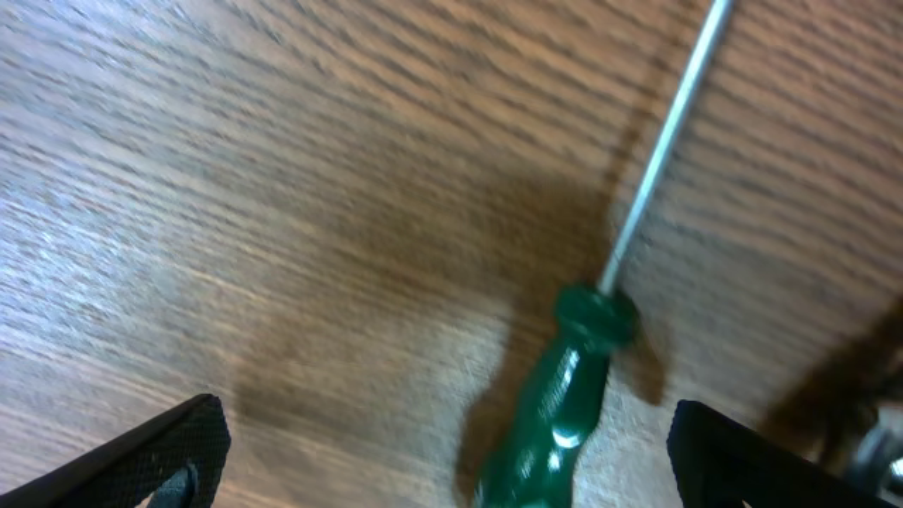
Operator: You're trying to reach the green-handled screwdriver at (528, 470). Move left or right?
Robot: right
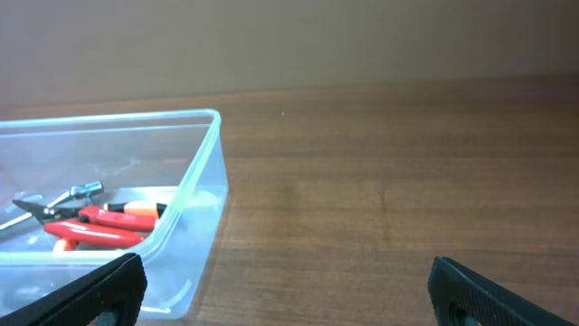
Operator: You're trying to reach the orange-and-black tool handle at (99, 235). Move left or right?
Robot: left
